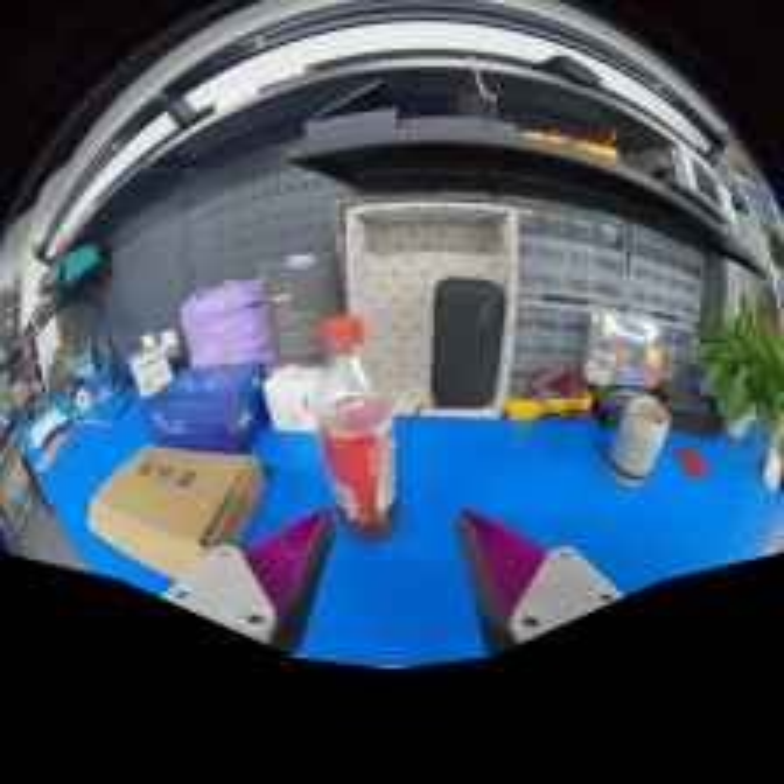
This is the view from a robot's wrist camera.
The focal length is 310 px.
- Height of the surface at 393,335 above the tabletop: 4.9in.
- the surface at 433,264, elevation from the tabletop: 9.9in.
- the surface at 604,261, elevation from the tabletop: 11.2in.
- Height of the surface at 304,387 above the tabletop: 3.2in.
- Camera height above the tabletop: 11.2in.
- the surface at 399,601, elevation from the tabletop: 0.0in.
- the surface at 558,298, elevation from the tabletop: 7.9in.
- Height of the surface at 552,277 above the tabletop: 9.4in.
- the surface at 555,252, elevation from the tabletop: 11.3in.
